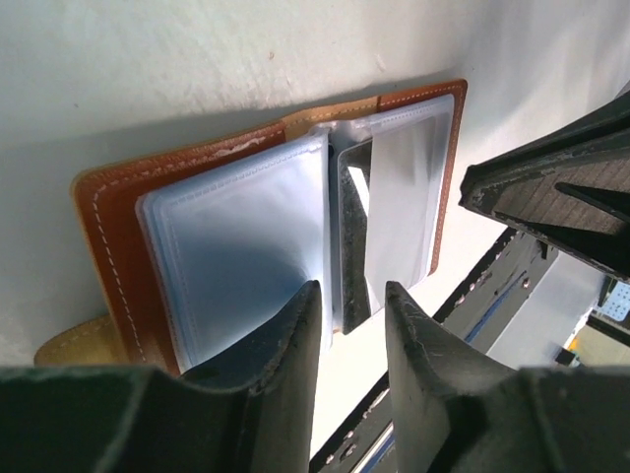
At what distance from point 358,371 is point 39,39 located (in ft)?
0.666

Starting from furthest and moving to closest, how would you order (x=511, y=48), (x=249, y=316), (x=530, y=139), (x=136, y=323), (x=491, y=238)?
(x=491, y=238) > (x=530, y=139) > (x=511, y=48) > (x=249, y=316) > (x=136, y=323)

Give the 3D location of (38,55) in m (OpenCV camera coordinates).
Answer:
(-0.054, -0.036, 0.089)

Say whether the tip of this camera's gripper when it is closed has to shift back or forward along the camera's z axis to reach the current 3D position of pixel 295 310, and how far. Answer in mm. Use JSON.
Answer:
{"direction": "back", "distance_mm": 37}

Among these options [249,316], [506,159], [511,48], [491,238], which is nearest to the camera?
[249,316]

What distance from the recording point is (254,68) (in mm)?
119

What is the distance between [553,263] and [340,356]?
31.0cm

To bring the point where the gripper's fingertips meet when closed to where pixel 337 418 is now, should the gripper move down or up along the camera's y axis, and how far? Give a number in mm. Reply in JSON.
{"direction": "down", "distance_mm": 86}

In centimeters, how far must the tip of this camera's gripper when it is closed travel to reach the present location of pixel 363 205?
3.2

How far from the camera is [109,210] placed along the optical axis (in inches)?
4.11

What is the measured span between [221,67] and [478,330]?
30.0 cm

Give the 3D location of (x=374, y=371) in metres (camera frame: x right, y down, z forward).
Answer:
(0.036, 0.080, 0.248)

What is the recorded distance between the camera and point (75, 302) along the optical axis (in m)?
0.114

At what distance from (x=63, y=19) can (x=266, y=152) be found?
0.054 meters

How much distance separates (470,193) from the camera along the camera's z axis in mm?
170

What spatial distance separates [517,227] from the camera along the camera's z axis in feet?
0.570

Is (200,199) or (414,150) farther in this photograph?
(414,150)

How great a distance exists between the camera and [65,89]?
94 millimetres

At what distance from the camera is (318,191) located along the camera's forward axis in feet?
0.462

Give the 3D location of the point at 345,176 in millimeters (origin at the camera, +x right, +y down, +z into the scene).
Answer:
(11, -20, 145)

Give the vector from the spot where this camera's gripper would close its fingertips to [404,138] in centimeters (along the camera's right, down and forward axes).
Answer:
(2.1, -5.6, 1.2)

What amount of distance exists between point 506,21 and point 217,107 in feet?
0.498

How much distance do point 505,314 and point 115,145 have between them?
0.359 m

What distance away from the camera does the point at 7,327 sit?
0.350ft

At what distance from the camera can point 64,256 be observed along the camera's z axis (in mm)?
108

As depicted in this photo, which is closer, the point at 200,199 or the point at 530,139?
the point at 200,199

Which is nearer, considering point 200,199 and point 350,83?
point 200,199
